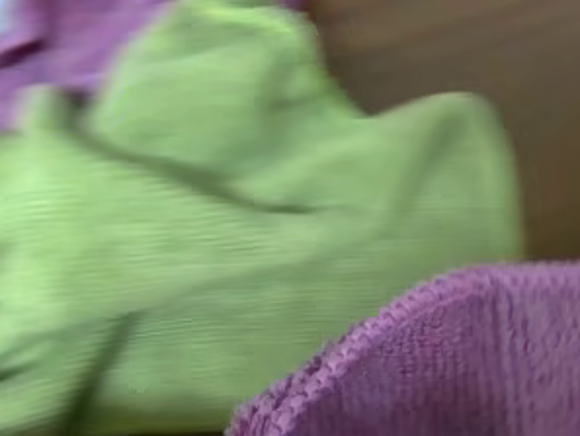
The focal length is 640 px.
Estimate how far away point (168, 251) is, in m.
0.169
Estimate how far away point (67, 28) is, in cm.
25.5
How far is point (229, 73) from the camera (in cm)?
17.3
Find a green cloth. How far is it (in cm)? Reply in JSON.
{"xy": [139, 247], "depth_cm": 16.8}
